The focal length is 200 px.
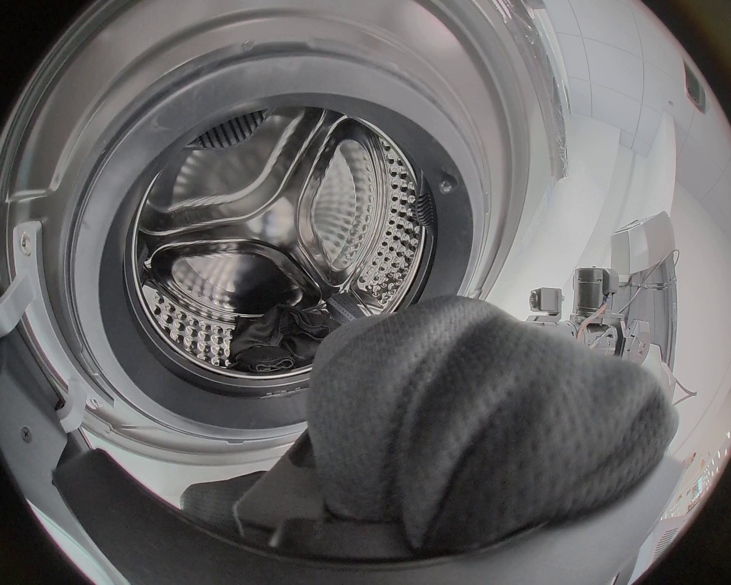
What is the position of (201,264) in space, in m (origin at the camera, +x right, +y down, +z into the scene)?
(-0.304, -0.051, 0.299)

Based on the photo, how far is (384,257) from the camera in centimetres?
46.1

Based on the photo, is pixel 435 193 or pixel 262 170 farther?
pixel 262 170

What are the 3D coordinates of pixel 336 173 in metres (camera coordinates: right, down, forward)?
(-0.057, -0.229, 0.348)

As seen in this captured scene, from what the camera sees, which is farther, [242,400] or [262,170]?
[262,170]

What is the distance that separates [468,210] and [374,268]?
358 mm

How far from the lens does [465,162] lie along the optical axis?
99 millimetres

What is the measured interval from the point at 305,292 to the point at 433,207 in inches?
14.61

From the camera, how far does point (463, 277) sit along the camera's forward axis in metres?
0.191

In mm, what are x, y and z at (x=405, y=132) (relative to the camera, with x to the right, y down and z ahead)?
(20, -80, 82)

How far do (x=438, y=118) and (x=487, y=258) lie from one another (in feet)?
0.593

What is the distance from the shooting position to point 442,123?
7.6cm

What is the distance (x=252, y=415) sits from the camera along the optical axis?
178 mm

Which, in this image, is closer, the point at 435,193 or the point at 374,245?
the point at 435,193

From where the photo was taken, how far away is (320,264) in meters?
0.440

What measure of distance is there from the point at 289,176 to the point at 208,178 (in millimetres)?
134

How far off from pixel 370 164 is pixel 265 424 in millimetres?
469

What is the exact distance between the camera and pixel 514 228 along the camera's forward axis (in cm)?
19.5

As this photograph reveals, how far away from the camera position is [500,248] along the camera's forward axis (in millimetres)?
208

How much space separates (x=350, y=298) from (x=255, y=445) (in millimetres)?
371

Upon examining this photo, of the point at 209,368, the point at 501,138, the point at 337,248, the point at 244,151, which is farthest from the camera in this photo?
the point at 337,248

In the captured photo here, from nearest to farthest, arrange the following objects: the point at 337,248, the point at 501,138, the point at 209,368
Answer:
the point at 501,138, the point at 209,368, the point at 337,248

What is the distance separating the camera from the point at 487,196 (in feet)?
0.465
